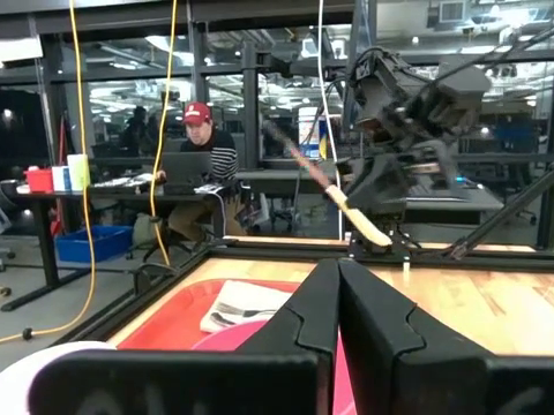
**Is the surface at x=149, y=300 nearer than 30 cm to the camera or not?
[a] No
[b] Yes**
a

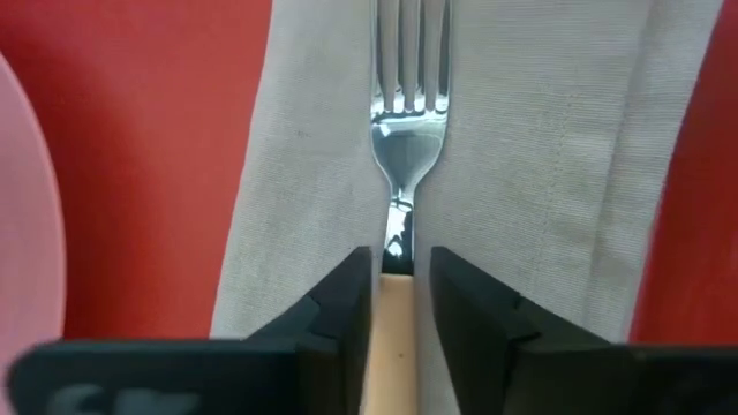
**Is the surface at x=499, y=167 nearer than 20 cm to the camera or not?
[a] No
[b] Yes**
b

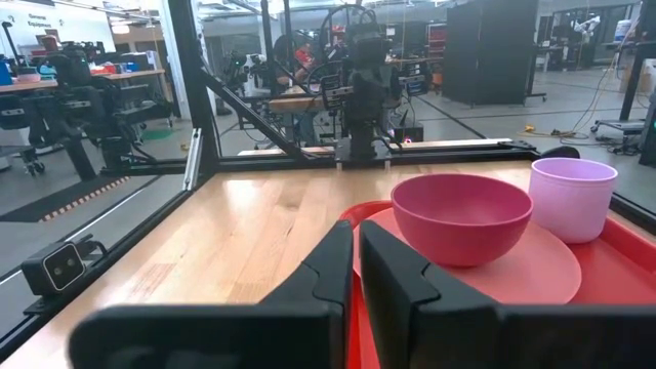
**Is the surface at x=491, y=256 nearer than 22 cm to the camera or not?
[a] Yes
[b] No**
b

